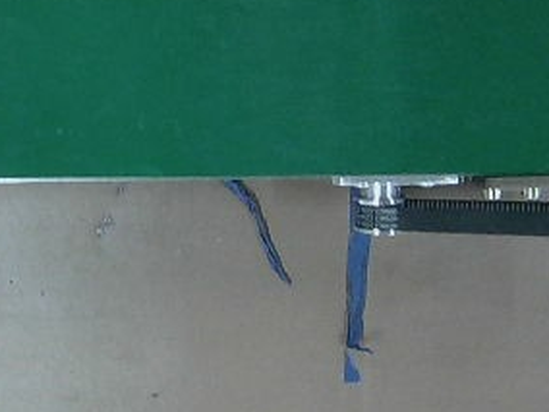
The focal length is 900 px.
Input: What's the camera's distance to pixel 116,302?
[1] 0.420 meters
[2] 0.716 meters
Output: 1
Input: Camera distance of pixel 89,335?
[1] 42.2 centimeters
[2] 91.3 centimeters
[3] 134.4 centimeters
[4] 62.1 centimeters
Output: 1
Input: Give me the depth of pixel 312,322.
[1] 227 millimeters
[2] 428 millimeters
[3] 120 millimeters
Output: 2
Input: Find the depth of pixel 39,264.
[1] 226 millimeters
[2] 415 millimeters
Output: 2
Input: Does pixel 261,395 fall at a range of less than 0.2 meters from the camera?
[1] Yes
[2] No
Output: 2
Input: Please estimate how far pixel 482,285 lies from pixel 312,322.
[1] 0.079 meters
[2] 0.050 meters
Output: 1
